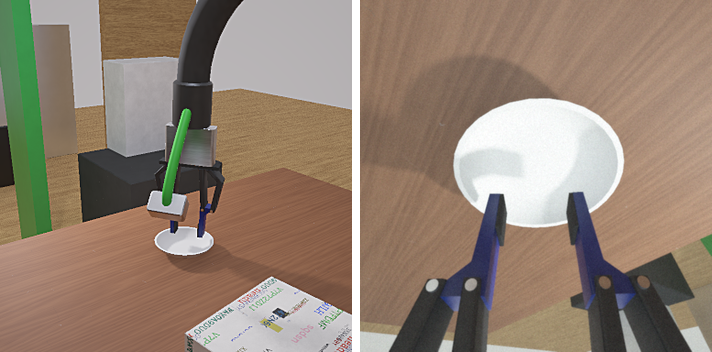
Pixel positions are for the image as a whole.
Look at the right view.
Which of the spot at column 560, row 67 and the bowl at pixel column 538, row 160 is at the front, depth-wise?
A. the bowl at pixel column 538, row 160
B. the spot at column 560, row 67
B
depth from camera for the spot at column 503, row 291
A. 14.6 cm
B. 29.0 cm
B
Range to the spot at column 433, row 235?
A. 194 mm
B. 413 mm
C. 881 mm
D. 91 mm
A
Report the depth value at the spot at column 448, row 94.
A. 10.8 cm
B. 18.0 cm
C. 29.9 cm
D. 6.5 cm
A
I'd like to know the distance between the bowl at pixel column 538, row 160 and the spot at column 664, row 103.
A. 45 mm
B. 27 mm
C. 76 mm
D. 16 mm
C
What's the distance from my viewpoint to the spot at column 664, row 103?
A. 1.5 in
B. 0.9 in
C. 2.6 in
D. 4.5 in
D
